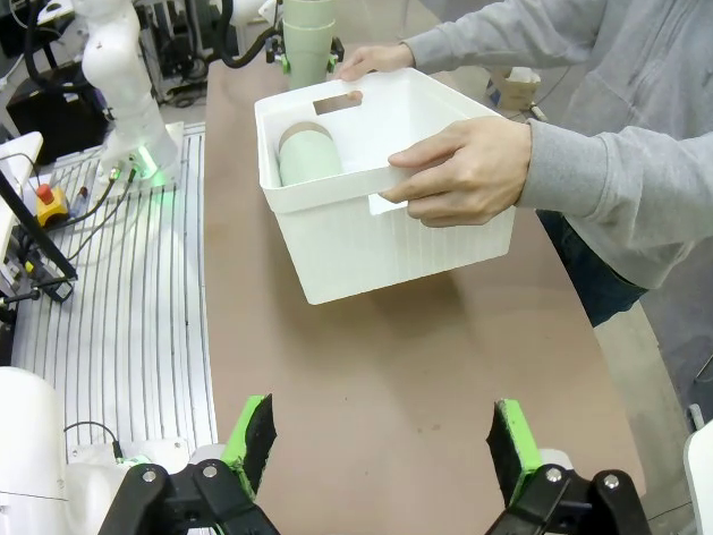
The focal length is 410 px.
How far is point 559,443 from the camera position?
499mm

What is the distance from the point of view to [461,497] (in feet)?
1.514

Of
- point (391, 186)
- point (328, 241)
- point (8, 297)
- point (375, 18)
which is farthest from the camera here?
point (375, 18)

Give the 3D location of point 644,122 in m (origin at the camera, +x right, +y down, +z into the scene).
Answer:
(0.434, -0.222, 0.478)

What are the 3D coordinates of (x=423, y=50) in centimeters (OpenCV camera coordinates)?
(11.0, -35.9, 60.1)

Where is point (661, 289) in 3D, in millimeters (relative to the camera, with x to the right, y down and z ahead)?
(1663, 106, 1776)

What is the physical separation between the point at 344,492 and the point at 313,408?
12.0 centimetres

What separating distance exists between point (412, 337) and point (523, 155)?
0.328 m

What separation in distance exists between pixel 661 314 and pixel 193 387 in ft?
7.063

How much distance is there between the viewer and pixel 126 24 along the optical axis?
1.975 ft

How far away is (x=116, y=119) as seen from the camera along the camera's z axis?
30.70 inches

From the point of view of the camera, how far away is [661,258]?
562mm

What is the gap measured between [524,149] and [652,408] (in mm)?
1787

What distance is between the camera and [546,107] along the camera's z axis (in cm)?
249.6

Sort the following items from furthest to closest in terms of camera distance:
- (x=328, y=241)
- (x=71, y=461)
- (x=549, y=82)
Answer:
(x=549, y=82) → (x=71, y=461) → (x=328, y=241)

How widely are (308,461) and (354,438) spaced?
68 millimetres

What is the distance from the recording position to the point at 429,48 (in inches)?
23.58

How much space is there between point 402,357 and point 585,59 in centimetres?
60.3

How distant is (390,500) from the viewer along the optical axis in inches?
18.07

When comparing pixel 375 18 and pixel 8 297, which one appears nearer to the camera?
pixel 8 297

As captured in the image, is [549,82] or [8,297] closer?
[8,297]

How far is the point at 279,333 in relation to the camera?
57.4 centimetres

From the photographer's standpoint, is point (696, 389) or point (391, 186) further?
point (696, 389)
